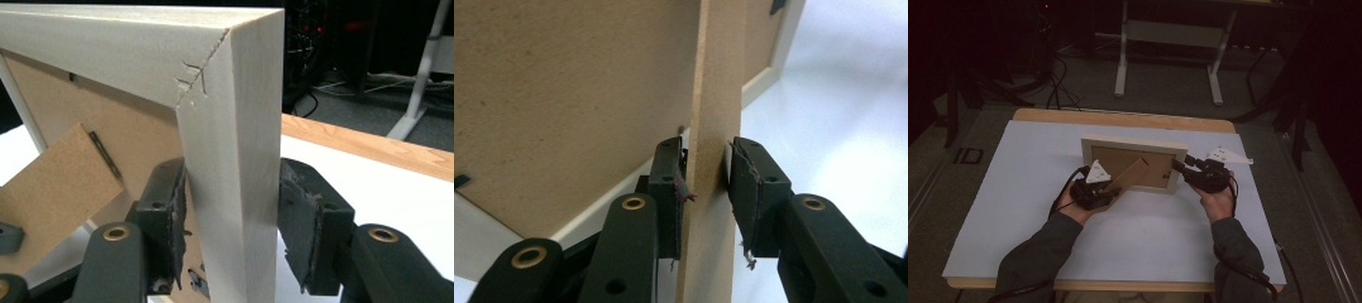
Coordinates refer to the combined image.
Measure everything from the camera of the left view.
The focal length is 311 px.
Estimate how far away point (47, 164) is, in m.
0.192
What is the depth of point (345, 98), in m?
1.721
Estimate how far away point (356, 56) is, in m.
1.495
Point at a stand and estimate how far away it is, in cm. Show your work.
Pixel: (41, 198)
Edge pixels: (7, 182), (59, 244)
Apparent span = √((59 - 7)² + (244 - 182)²) = 81 px
Actual span ≈ 5.2 cm
Distance = focal length × actual span / apparent span = 311 × 5.2 / 81 = 20.0 cm
